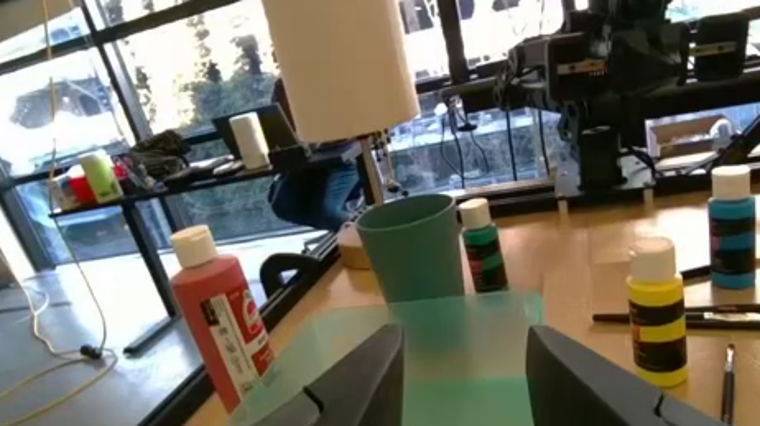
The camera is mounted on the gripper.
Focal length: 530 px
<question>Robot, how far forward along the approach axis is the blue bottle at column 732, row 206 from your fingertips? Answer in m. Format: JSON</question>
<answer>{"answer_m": 0.316}</answer>
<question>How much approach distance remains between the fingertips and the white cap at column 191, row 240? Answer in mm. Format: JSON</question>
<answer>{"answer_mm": 251}</answer>
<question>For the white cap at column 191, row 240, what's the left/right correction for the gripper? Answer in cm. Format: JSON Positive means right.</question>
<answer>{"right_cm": -16.5}</answer>
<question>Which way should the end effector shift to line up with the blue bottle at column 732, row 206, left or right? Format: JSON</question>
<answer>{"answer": "right"}</answer>
